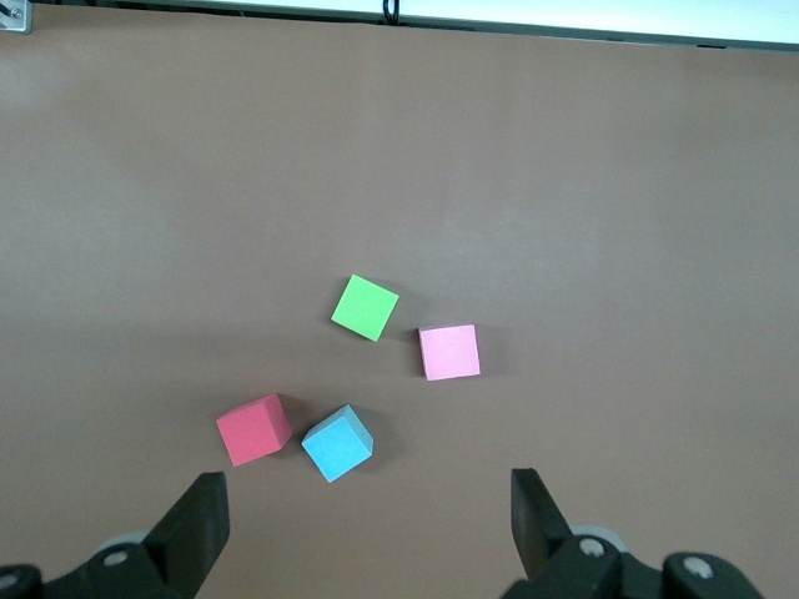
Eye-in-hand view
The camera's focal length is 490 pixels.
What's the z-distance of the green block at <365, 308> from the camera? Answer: approximately 22.1 inches
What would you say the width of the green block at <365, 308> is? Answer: approximately 2.3 inches
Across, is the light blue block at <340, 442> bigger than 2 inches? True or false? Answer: true
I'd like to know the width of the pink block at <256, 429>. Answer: approximately 3.0 inches
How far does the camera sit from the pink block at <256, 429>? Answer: approximately 22.2 inches
